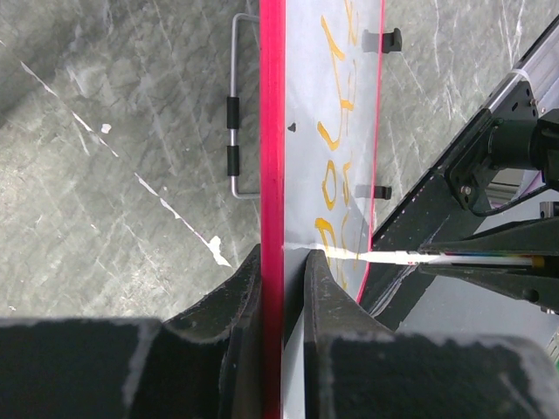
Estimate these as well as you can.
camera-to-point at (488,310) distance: 561 mm
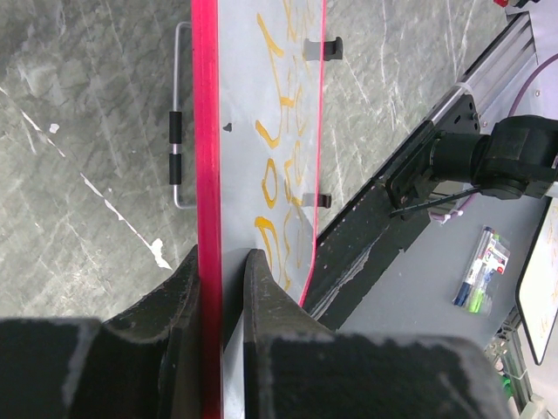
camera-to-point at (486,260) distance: 669 mm
